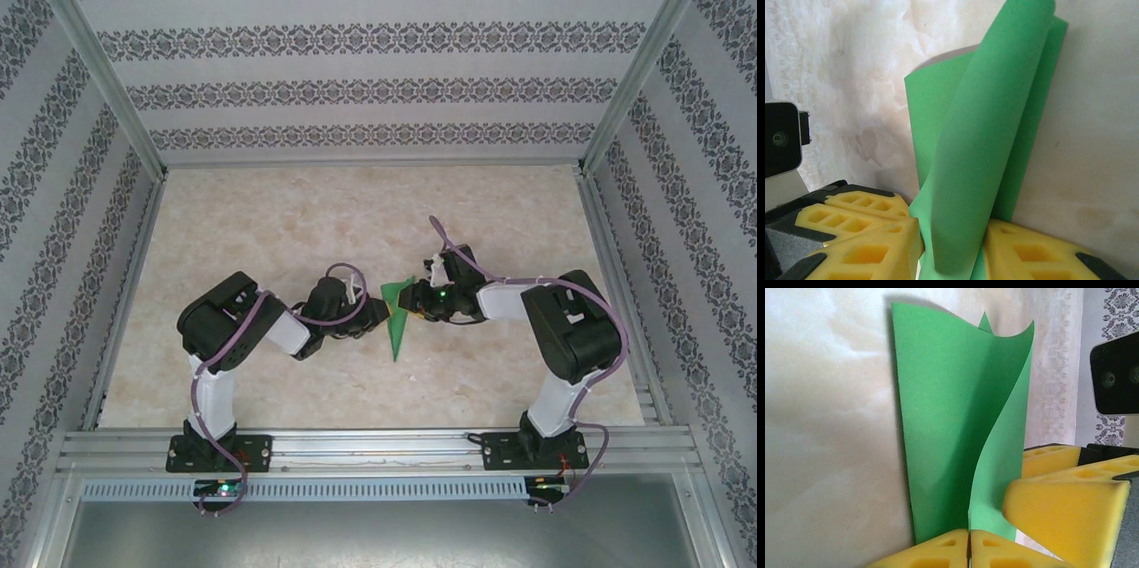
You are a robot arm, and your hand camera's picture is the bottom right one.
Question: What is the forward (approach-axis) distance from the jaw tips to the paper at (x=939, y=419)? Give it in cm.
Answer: 1.3 cm.

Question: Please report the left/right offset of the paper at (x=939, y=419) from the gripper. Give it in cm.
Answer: Left by 1.0 cm.

